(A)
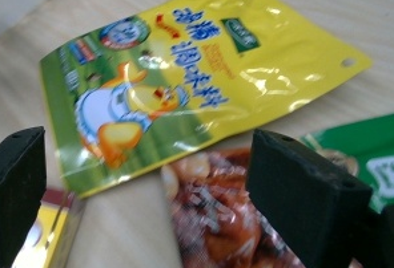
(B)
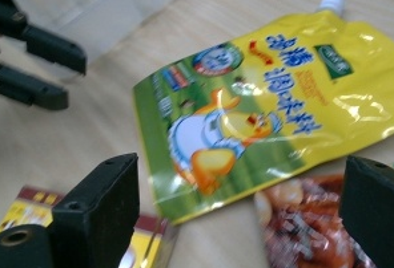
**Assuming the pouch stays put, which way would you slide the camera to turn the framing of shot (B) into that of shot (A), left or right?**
right

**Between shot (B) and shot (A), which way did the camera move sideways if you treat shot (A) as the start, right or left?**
left

